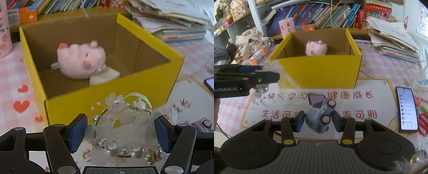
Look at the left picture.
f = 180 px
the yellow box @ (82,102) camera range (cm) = 22.6
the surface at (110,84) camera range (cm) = 23.3
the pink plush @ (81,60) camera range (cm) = 34.2
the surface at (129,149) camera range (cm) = 12.8
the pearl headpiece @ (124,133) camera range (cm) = 13.7
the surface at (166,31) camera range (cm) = 56.3
